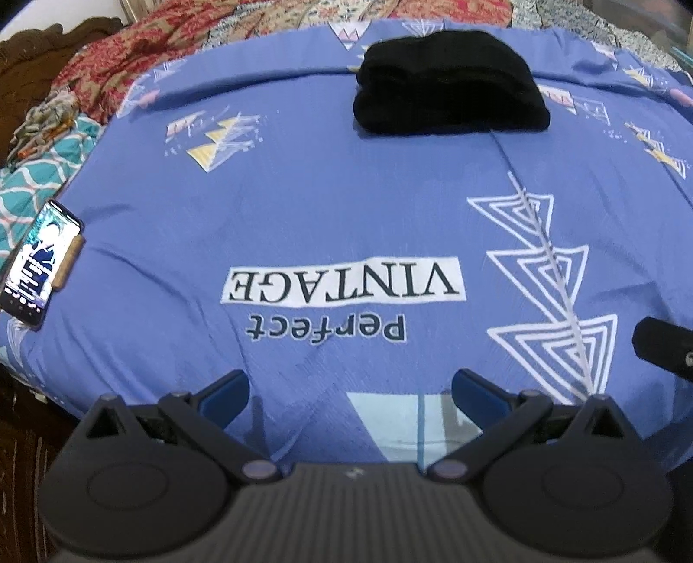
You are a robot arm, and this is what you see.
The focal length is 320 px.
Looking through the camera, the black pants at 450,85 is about 264 millimetres away.
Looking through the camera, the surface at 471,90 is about 265 millimetres away.
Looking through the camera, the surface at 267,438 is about 164 millimetres away.
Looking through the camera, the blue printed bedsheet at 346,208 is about 256 millimetres away.
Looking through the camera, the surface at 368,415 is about 165 millimetres away.
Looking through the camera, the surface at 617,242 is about 192 millimetres away.
